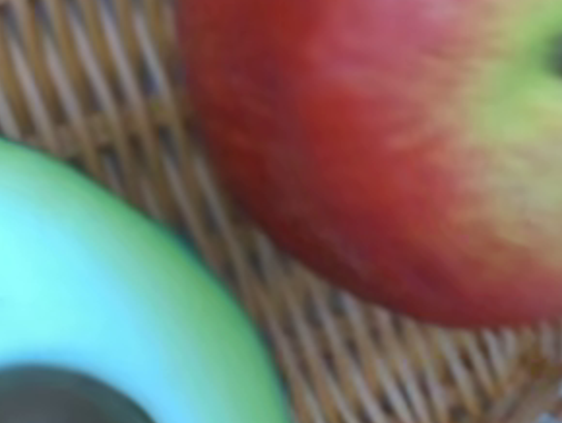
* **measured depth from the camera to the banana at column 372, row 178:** not in view
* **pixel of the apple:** column 497, row 30
